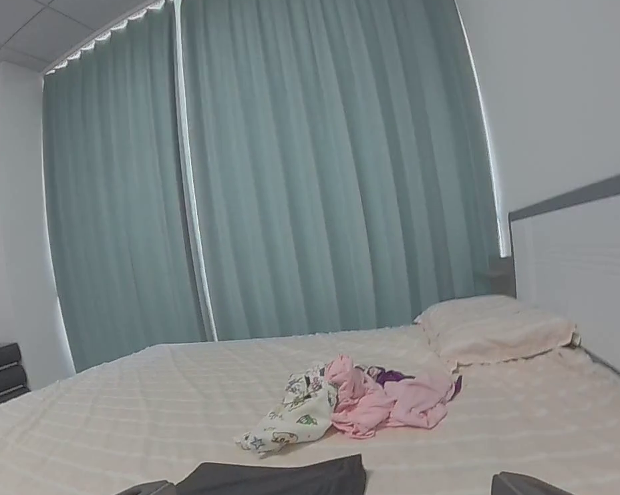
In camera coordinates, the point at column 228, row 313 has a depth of 7.1 feet.
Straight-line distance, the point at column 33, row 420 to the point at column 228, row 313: 4.5 feet.
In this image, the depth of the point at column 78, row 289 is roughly 8.3 feet.
